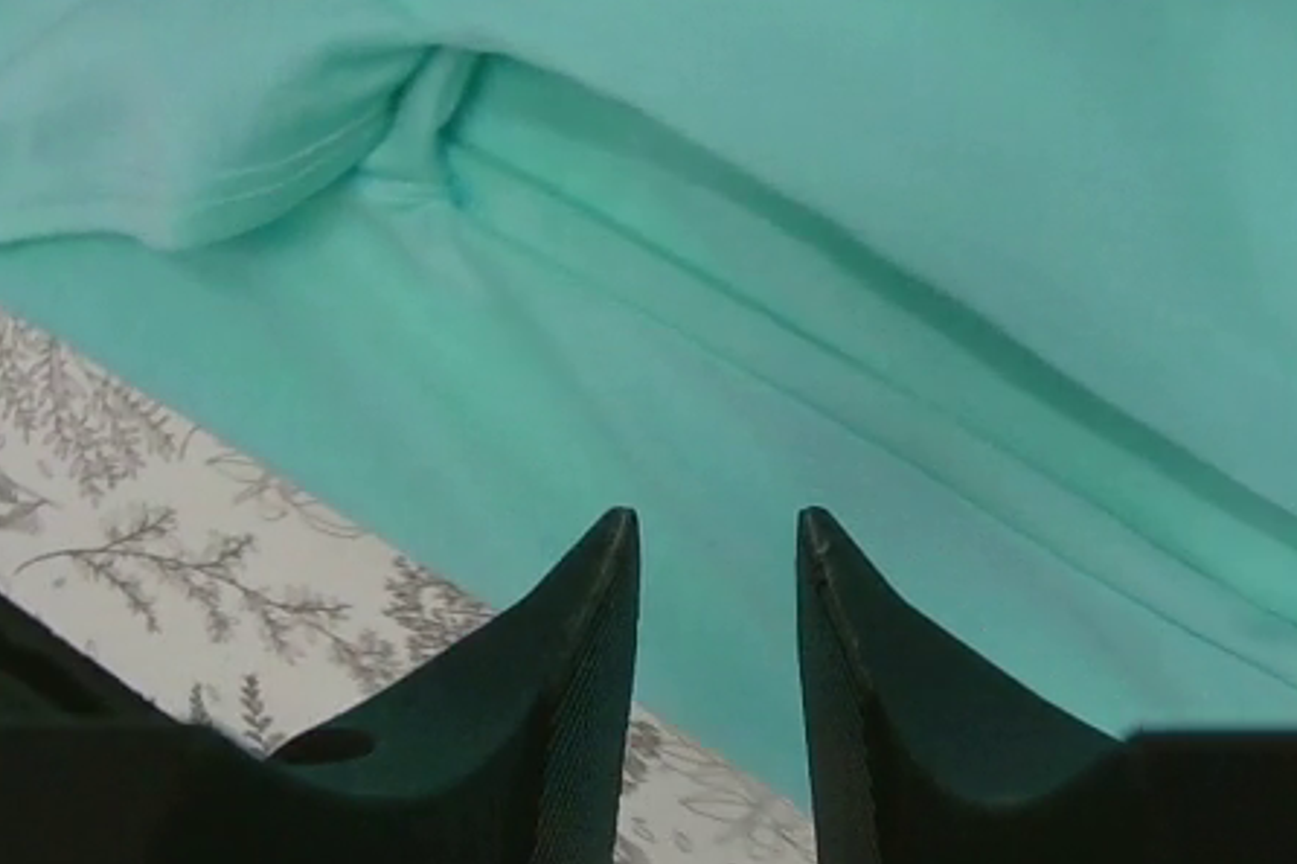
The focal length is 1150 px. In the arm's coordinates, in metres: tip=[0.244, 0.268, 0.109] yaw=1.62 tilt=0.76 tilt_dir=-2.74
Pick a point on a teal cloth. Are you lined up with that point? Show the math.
Teal cloth: at (1019, 126)
Where the gripper would land, going straight down: (863, 405)
Error right in the picture: about 0.030 m
Error up in the picture: about 0.056 m
Picture right, in the arm's axes = (cos(yaw), sin(yaw)) = (cos(1.62), sin(1.62)) = (-0.049, 0.999)
Picture up, in the arm's axes = (-sin(yaw), cos(yaw)) = (-0.999, -0.049)
Move = error right * picture right + error up * picture up = 0.030 * (-0.049, 0.999) + 0.056 * (-0.999, -0.049) = (-0.057, 0.027) m
Goal = tip + move = (0.244, 0.268) + (-0.057, 0.027) = (0.187, 0.295) m
Distance to move = sqrt((-0.057)^2 + 0.027^2) = 0.063 m
Lined up (within 0.02 m)? 0.063 >= 0.02, so no
